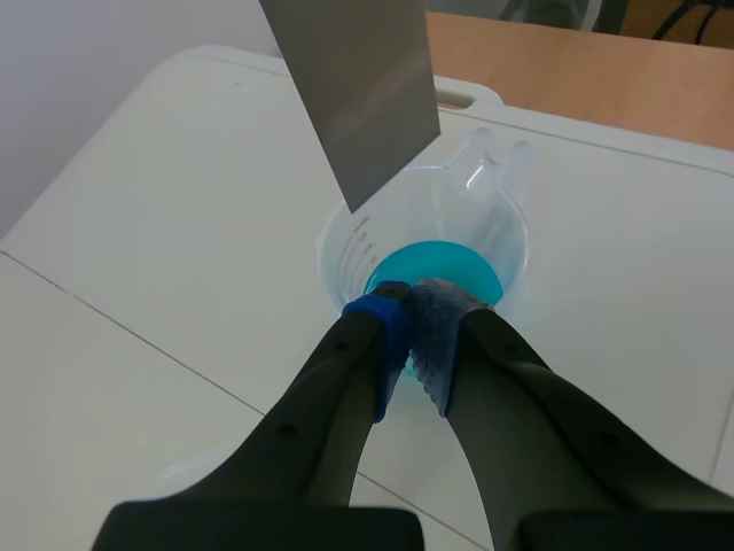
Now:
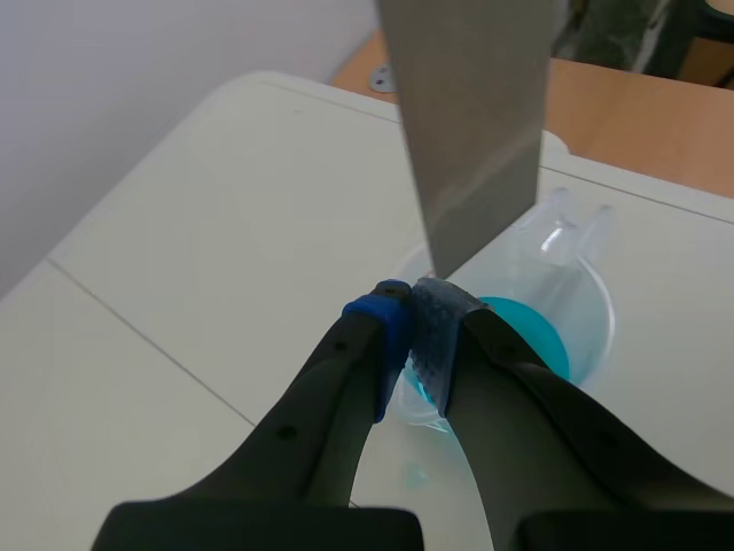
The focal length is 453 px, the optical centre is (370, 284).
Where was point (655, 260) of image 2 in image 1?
[582, 195]
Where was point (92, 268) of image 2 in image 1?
[45, 254]
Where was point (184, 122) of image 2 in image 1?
[126, 103]
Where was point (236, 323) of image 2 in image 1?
[193, 292]
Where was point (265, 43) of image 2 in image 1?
[207, 20]
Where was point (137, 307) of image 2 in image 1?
[93, 287]
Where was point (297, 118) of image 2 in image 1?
[240, 91]
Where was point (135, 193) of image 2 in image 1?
[83, 177]
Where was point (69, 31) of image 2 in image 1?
out of view
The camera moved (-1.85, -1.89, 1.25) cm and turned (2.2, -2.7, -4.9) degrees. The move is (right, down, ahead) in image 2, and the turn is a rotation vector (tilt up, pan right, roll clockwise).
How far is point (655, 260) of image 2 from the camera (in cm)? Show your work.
Match in image 1: (582, 195)
Lens distortion: small
With the camera's turn undone = (582, 195) rotated by (-2.2, 2.7, 4.9) degrees = (613, 231)
Parallax in x = 613 − 655 = -42 px
Pixels from centre = 613 − 370 = 243 px
Depth = (focal length × move right − pixels from centre × move ahead) ÷ parallax = (453 × (-1.85) − 243 × 1.25) ÷ (-42) = (-838.05 − 303.75) ÷ (-42) = -1141.8 ÷ (-42) = 27.2 cm
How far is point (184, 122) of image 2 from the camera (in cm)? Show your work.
Match in image 1: (126, 103)
Lens distortion: small
With the camera's turn undone = (126, 103) rotated by (-2.2, 2.7, 4.9) degrees = (171, 108)
Parallax in y = 108 − 122 = -14 px
Pixels from centre = 108 − 284 = -176 px
Depth = (focal length × move down − pixels from centre × move ahead) ÷ parallax = (453 × (-1.89) − (-176) × 1.25) ÷ (-14) = (-856.17 − (-220)) ÷ (-14) = -636.17 ÷ (-14) = 45.4 cm
